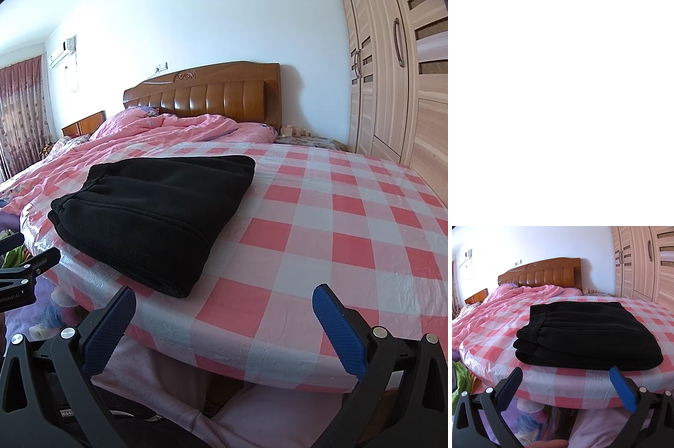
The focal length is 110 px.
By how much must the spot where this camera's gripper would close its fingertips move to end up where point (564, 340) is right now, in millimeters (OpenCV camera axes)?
(-3, -31, 34)

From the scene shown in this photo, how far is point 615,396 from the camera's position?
154 millimetres

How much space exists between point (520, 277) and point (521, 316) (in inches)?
67.55

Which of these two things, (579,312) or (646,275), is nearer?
(579,312)

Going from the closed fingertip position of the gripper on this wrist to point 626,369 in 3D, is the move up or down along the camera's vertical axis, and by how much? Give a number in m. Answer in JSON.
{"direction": "down", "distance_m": 0.023}

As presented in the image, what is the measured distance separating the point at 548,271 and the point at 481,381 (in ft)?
5.92

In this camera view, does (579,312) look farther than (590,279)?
No

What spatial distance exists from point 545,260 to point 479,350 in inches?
72.35

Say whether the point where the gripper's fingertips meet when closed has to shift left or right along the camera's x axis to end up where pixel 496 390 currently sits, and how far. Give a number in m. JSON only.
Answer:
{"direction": "left", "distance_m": 0.056}

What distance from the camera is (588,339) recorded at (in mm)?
159

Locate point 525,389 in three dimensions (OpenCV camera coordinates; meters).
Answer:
(-0.079, 0.107, 0.189)

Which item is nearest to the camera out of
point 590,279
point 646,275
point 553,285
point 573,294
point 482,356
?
point 482,356

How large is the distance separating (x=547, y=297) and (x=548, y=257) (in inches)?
44.13

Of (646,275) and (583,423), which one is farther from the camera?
(646,275)

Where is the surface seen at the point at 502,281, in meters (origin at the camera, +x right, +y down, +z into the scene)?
(-1.304, -1.188, 1.768)

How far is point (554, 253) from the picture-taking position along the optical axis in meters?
1.44

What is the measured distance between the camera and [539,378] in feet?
0.60

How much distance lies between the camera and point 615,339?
15.3 cm

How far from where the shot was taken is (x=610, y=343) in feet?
0.49

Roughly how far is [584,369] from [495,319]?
489 millimetres

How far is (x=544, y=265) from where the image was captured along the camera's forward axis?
1514mm

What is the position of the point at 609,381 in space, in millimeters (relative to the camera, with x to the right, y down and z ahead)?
(81, 78, 158)

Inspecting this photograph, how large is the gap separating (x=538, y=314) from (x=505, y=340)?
0.14 m

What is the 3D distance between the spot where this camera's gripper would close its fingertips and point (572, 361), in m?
0.03

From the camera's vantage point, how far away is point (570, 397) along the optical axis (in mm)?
177

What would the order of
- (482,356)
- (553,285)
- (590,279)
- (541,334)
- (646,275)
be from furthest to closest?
(590,279)
(553,285)
(646,275)
(482,356)
(541,334)

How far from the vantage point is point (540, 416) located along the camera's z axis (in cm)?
20.0
